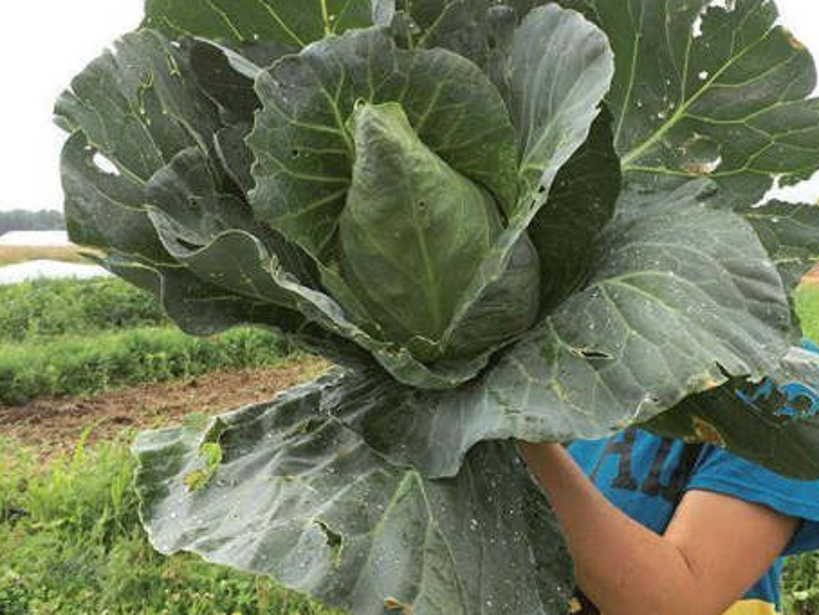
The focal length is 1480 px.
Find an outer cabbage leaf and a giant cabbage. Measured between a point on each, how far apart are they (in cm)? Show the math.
Outer cabbage leaf: at (608, 339), depth ≈ 102.5 cm
Giant cabbage: at (460, 238), depth ≈ 106.8 cm
Difference across the image ≈ 12.6 cm
Depth difference = 106.8 - 102.5 = 4.3 cm
Total distance = √(difference across the image² + depth difference²) = √(12.6² + 4.3²) = 13.3 cm
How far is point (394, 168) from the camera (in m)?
1.042
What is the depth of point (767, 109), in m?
1.141
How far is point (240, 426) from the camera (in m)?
1.141
